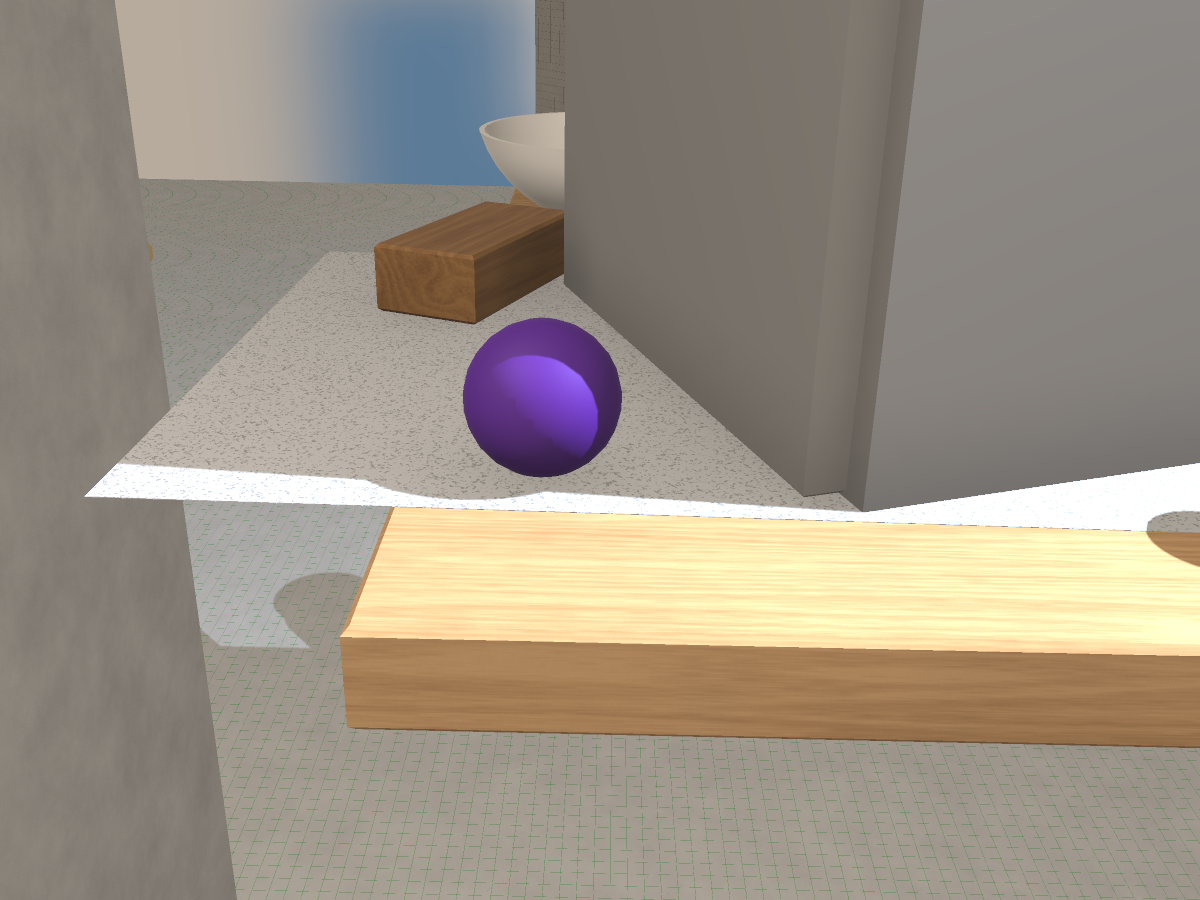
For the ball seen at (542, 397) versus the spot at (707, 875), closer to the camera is the ball seen at (542, 397).
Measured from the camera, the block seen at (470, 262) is 48 centimeters away.
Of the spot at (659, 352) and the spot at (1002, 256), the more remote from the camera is the spot at (659, 352).
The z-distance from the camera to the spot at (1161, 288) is 34 centimeters.
